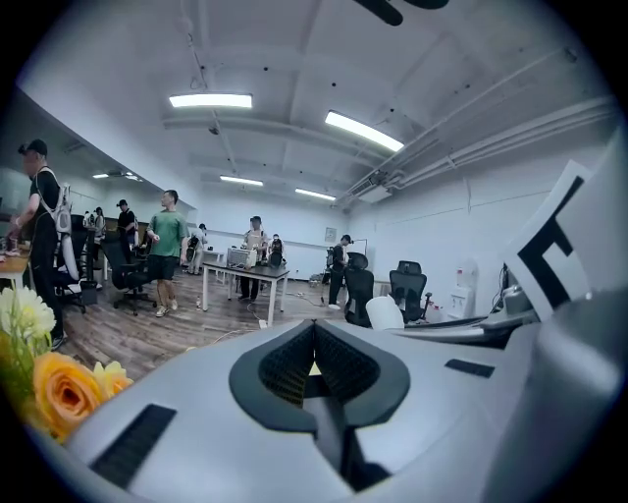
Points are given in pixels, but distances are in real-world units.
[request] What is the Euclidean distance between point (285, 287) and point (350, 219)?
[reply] 4.15 m
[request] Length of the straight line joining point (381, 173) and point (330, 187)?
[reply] 1.65 m
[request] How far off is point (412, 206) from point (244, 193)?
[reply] 5.12 m
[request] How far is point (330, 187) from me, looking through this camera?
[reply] 4.28 m
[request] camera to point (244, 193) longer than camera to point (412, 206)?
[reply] yes
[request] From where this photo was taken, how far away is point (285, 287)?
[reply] 2.53 m
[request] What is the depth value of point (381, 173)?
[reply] 3.02 m
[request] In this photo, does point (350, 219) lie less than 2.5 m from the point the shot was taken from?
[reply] no
